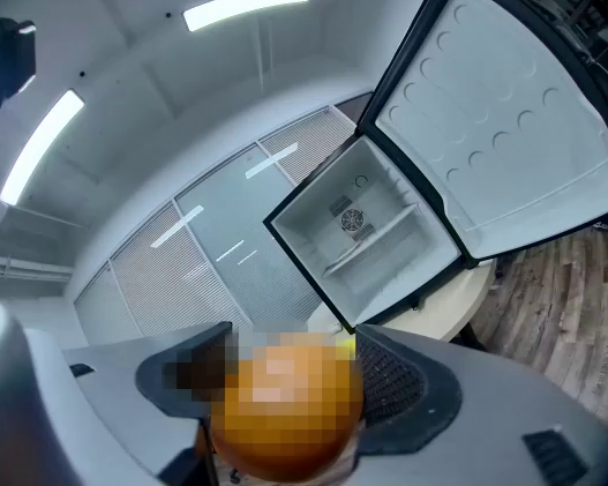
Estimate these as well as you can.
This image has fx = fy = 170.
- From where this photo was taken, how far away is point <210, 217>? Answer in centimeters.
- Approximately 156.1 centimeters.
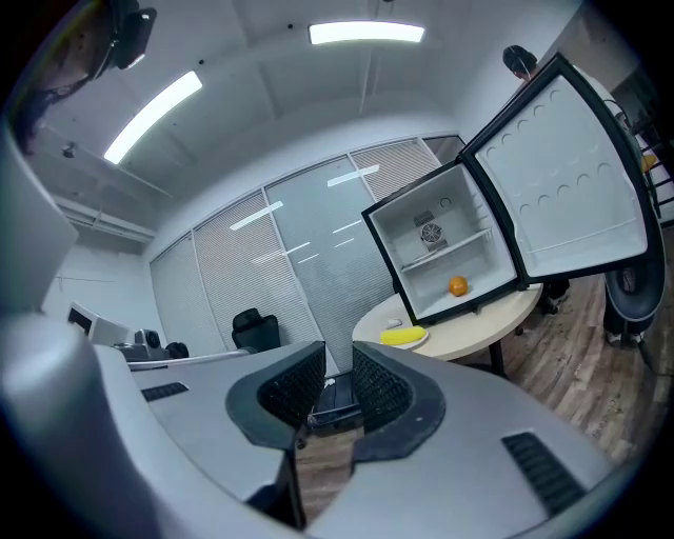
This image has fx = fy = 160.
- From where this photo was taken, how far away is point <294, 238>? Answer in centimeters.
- Approximately 162.1 centimeters.
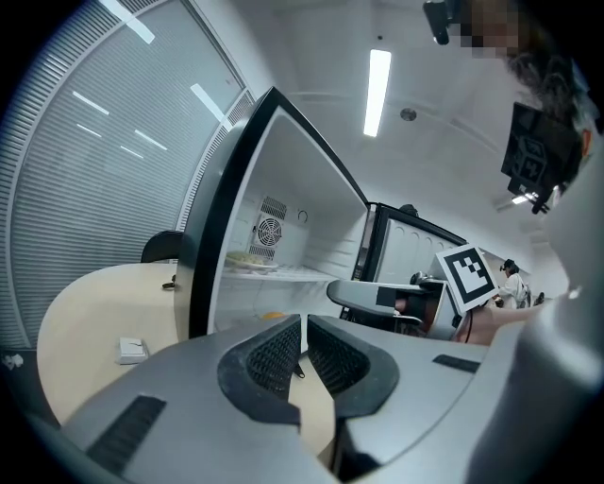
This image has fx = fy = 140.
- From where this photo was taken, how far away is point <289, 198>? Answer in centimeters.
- Approximately 43.8 centimeters.
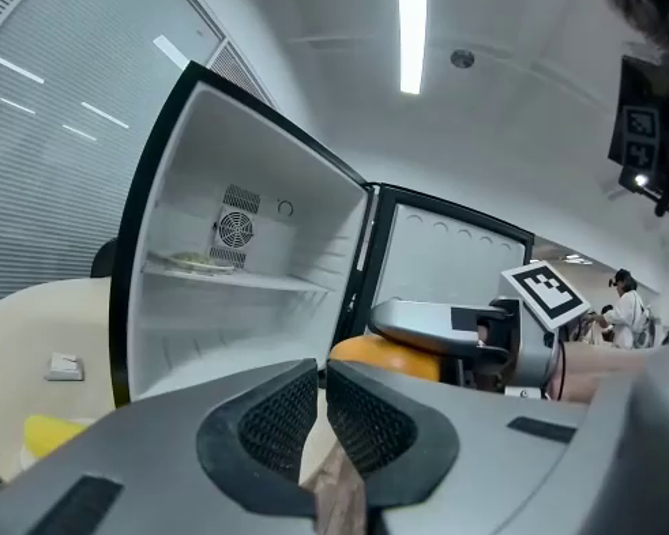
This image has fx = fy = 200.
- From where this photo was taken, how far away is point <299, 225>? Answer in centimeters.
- Approximately 54.8 centimeters.
